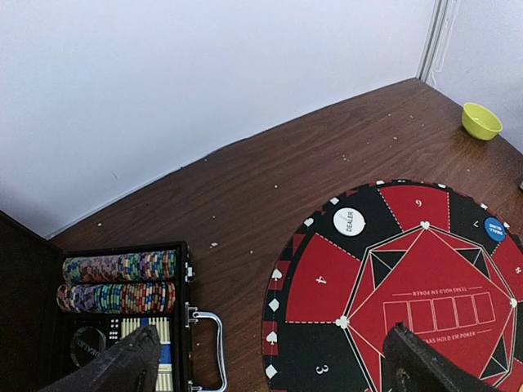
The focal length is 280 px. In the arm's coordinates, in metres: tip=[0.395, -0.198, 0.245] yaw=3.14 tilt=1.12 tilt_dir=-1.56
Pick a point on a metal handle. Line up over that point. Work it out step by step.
Metal handle: at (194, 314)
Going straight down, the gripper lands at: (279, 377)
Error right in the picture: about -0.100 m
Error up in the picture: about 0.069 m
Picture right, in the arm's axes = (cos(yaw), sin(yaw)) = (cos(3.14), sin(3.14)) = (-1.000, 0.002)
Picture up, in the arm's axes = (-sin(yaw), cos(yaw)) = (-0.002, -1.000)
Move = error right * picture right + error up * picture up = -0.100 * (-1.000, 0.002) + 0.069 * (-0.002, -1.000) = (0.100, -0.069) m
Target = tip + move = (0.395, -0.198) + (0.100, -0.069) = (0.495, -0.267) m
Length of the move = sqrt(0.100^2 + (-0.069)^2) = 0.121 m
Lined up before moving (within 0.02 m)? 0.121 >= 0.02, so no
